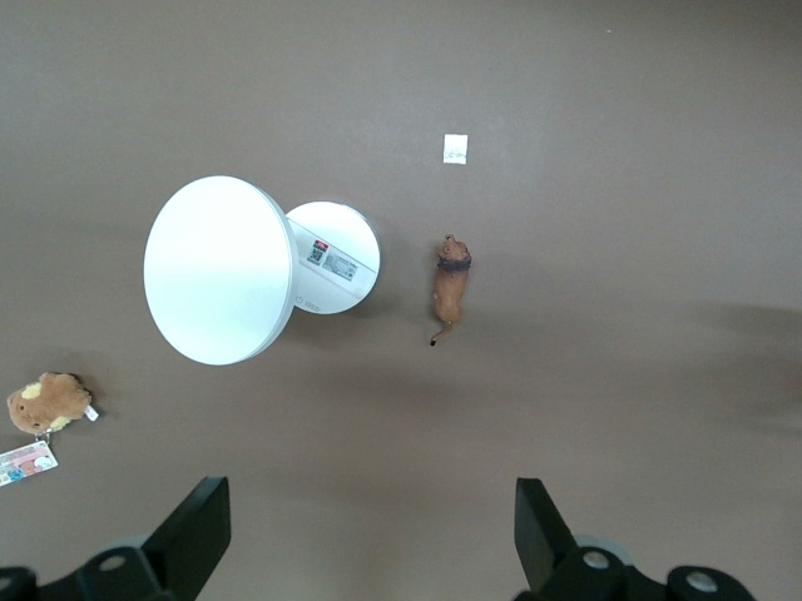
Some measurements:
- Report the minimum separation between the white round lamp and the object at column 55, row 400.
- About 26.0 centimeters
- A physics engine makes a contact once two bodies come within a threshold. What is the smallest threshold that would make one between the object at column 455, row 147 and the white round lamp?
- About 10.4 centimeters
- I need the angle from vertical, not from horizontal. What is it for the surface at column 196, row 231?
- About 74 degrees
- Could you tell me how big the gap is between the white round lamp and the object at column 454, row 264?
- About 5.8 centimeters
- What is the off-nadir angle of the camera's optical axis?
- About 11 degrees
